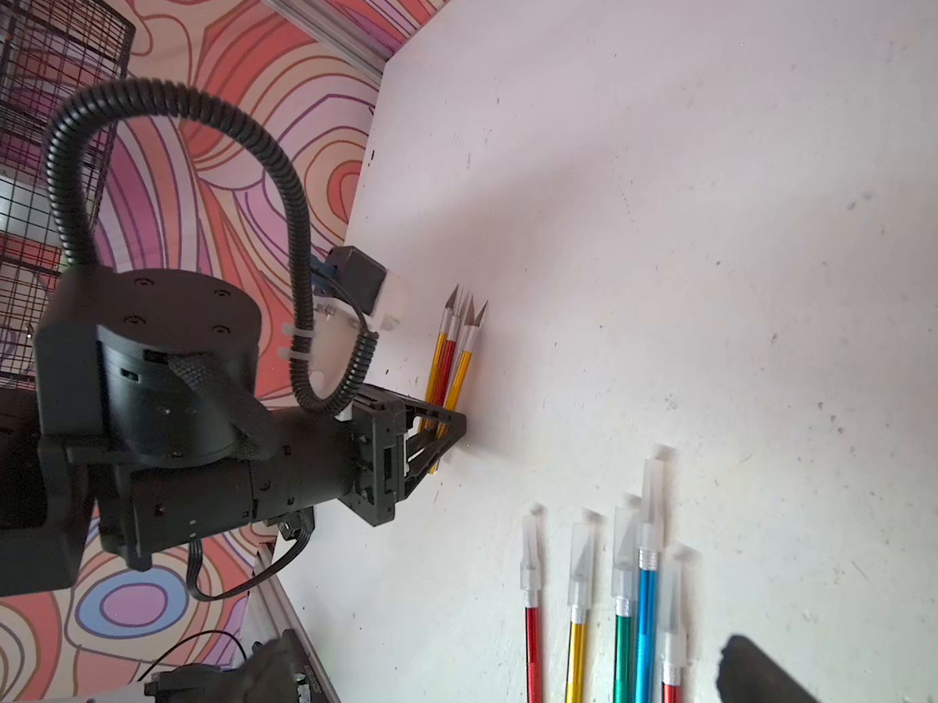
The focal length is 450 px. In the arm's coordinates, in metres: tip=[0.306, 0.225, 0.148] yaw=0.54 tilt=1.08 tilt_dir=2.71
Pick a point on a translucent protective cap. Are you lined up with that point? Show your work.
Translucent protective cap: at (583, 562)
Spot straight below the gripper: (759, 627)
Error right in the image: about -0.082 m
Error up in the image: about 0.025 m
Image right, in the arm's axes = (cos(yaw), sin(yaw)) = (cos(0.54), sin(0.54)) = (0.858, 0.514)
Image up, in the arm's axes = (-sin(yaw), cos(yaw)) = (-0.514, 0.858)
Move = error right * image right + error up * image up = -0.082 * (0.858, 0.514) + 0.025 * (-0.514, 0.858) = (-0.083, -0.021) m
New position = tip + move = (0.306, 0.225) + (-0.083, -0.021) = (0.223, 0.204) m
Distance to move = sqrt((-0.083)^2 + (-0.021)^2) = 0.086 m
Lined up (within 0.02 m)? 0.086 >= 0.02, so no
